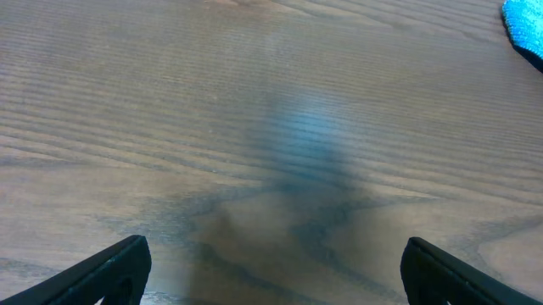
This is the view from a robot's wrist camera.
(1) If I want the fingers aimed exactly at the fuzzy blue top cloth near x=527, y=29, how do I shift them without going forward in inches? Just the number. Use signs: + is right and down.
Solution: (10.6, -2.5)
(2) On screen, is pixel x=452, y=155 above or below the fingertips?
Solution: above
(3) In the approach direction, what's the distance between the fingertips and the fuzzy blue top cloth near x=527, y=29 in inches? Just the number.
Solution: 9.8
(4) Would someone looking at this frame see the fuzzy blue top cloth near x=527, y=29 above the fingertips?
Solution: yes
